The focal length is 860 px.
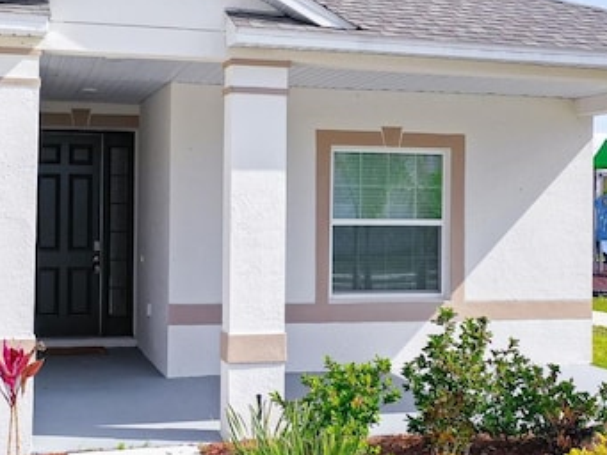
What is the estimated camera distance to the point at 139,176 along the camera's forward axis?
453 inches

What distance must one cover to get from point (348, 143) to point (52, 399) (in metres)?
4.50

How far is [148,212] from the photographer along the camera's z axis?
10.8 metres

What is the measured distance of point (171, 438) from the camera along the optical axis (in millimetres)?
7368

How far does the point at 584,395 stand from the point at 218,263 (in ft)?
14.6

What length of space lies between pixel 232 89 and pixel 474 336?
2795mm

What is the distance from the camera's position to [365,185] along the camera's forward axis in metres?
10.6

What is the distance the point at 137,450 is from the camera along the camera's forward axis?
698cm

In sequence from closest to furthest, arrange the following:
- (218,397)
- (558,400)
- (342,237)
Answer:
(558,400) < (218,397) < (342,237)

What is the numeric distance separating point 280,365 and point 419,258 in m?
3.96

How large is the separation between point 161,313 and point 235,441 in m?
3.81

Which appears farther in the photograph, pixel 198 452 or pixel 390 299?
pixel 390 299

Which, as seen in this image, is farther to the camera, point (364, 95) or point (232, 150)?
point (364, 95)

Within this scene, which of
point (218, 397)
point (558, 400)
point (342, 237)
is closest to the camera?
point (558, 400)

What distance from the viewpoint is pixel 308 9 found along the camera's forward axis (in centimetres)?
728

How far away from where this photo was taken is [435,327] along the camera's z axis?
35.6 ft

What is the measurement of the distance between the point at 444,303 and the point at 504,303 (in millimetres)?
784

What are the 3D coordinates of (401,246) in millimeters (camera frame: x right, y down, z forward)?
(1193, 226, 10734)

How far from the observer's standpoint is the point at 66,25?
264 inches

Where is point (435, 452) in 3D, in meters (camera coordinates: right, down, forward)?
(0.93, 1.60, 6.29)

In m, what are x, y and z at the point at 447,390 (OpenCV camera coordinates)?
(1.07, 1.22, 6.60)

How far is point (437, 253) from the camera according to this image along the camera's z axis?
35.7ft
